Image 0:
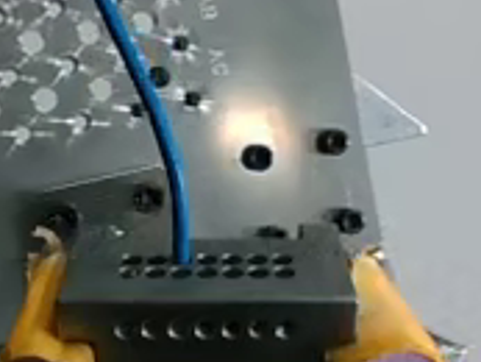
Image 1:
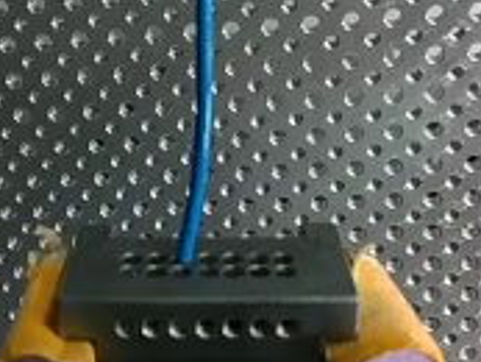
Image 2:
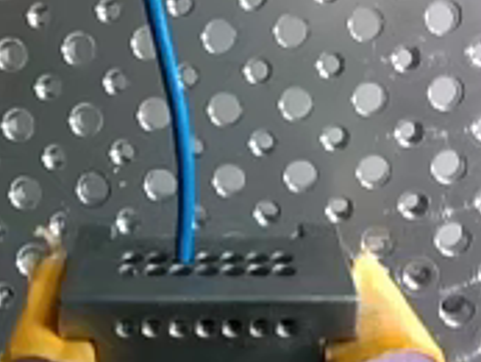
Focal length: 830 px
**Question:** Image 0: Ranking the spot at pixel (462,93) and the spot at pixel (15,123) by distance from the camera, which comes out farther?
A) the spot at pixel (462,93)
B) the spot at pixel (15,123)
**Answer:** A)

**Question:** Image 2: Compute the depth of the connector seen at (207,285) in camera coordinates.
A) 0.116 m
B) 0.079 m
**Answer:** A)

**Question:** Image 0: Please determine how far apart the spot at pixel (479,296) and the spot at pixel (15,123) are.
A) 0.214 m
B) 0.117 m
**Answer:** A)

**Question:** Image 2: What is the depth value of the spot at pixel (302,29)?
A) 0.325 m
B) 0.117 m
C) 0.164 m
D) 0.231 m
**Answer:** D)

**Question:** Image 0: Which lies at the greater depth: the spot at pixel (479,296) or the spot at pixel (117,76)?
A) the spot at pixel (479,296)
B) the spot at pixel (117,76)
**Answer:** A)

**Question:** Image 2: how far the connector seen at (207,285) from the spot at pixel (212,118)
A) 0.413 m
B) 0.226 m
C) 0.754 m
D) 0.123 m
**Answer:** D)

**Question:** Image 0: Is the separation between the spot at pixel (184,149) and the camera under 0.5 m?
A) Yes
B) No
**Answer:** A)

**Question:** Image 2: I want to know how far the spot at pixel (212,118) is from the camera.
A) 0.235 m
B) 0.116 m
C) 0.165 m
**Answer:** A)

